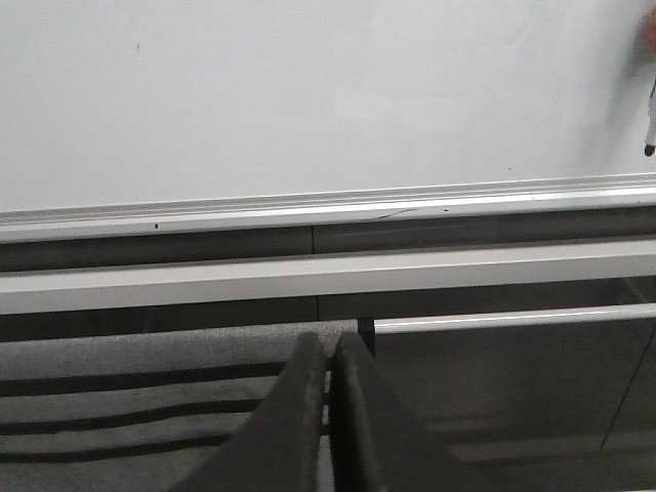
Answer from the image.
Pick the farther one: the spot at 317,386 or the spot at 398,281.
spot at 398,281

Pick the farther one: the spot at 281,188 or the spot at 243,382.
spot at 243,382

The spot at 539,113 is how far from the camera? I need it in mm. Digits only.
259

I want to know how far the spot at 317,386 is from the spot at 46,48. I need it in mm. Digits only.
223

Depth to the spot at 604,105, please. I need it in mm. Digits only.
258

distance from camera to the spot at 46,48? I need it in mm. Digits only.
235

